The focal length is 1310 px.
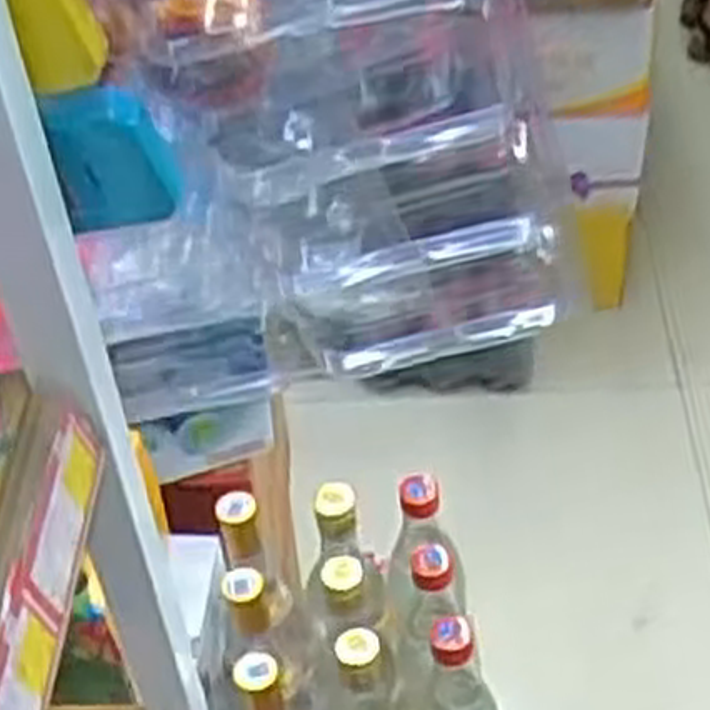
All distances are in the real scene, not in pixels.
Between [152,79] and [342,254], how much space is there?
17.5 cm

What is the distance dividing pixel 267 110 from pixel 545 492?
146.8cm

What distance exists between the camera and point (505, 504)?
1.96 m

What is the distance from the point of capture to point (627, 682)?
1.97m

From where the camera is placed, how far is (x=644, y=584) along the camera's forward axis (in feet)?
6.57

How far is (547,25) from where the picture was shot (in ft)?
6.02

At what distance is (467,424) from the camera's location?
1983 mm

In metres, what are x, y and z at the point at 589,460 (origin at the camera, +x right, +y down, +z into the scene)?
(0.366, 0.165, 2.028)

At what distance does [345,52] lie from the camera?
54.6cm

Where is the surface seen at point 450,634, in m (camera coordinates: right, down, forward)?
(0.065, 0.188, 0.868)

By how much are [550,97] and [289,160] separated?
4.620 feet

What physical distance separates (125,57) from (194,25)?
0.03 m

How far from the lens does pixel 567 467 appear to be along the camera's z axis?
2.01m

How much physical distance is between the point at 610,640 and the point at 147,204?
5.116 ft

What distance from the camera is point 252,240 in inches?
26.49

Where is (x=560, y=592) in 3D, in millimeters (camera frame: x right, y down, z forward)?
(312, 359, 1948)

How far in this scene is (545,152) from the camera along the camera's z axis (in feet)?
6.73
